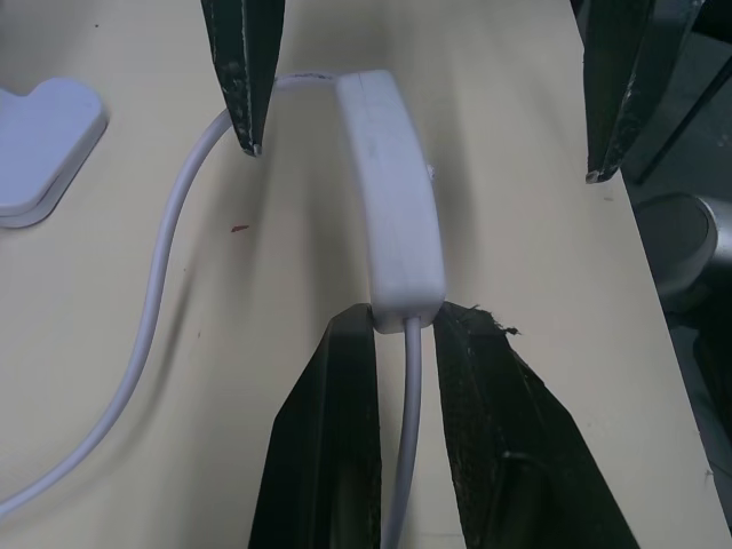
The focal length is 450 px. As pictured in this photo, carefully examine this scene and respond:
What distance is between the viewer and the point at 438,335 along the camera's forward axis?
0.290 feet

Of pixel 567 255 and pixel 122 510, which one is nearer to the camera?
pixel 122 510

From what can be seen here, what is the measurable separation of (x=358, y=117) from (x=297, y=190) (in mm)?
104

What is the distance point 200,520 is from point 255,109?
11.6cm

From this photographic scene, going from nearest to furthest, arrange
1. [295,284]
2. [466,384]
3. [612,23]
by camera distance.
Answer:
[466,384], [612,23], [295,284]

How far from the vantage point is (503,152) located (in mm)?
210

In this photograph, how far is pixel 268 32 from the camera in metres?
0.102

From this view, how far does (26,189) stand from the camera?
0.555 feet

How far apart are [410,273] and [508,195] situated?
13.6 centimetres

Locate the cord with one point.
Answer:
[408,435]

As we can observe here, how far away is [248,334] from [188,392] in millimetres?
27

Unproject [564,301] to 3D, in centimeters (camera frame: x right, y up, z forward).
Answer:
(7.6, -1.0, 17.3)

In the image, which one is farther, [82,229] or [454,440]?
[82,229]

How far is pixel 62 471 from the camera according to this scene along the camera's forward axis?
0.431 feet

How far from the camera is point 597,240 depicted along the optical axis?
0.188 meters

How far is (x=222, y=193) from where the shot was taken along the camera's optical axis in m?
0.189

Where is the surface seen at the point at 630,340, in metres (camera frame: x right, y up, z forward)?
(0.098, -0.024, 0.166)

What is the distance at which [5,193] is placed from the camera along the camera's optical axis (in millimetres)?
165
